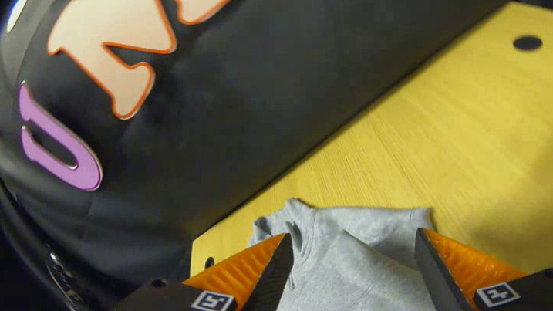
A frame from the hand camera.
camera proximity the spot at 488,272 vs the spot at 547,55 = the spot at 488,272
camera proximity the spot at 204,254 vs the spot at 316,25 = the spot at 316,25
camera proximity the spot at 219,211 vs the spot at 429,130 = the spot at 429,130
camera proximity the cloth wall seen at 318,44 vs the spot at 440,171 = the spot at 440,171
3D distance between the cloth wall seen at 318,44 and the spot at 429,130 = 0.238 meters
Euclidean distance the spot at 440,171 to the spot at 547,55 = 0.288 meters
